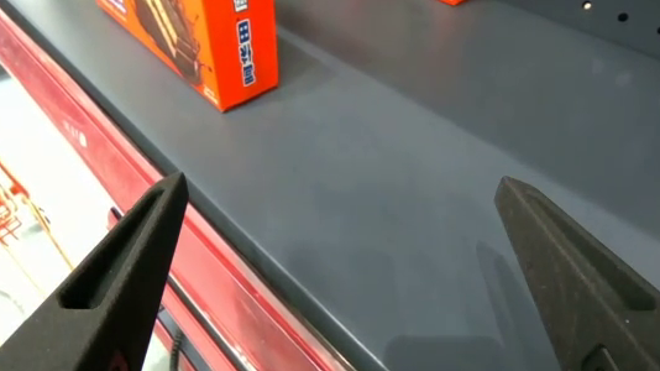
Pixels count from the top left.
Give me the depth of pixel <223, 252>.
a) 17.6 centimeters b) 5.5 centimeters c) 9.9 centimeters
a) 17.6 centimeters
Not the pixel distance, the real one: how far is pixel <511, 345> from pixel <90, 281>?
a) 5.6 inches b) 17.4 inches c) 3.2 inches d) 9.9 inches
a) 5.6 inches
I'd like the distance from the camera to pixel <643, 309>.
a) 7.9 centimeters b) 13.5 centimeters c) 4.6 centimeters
a) 7.9 centimeters
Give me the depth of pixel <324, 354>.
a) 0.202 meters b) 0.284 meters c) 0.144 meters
c) 0.144 meters
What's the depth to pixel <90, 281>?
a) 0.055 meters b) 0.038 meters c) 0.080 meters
c) 0.080 meters
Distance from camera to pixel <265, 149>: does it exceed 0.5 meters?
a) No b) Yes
a) No
